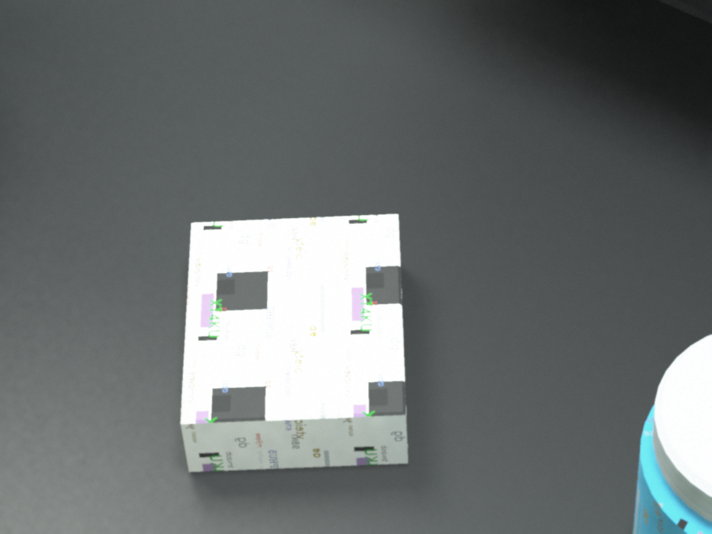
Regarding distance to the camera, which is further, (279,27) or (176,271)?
(279,27)

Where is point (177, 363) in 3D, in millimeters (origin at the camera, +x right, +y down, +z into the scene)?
(-63, 34, 737)

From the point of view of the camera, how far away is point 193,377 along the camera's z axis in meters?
0.696

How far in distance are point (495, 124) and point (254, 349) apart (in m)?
0.162

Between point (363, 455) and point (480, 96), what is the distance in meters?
0.185

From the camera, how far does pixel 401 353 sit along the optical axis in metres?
0.700

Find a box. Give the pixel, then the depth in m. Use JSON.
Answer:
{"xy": [294, 345], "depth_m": 0.704}

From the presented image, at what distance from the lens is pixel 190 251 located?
2.415ft

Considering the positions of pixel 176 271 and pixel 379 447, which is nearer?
pixel 379 447

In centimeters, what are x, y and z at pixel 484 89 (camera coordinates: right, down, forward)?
(5.1, -7.0, 82.5)

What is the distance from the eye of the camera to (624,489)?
0.691 metres

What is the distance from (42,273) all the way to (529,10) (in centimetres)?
23.1

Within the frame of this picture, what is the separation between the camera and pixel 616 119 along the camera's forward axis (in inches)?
31.90

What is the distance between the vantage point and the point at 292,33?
0.853m

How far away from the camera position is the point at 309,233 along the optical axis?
2.423 feet

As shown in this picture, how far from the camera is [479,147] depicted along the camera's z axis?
0.803 m

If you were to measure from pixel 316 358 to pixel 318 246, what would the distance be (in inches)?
2.01

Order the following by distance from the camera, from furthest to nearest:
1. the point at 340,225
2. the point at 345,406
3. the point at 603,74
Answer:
1. the point at 603,74
2. the point at 340,225
3. the point at 345,406
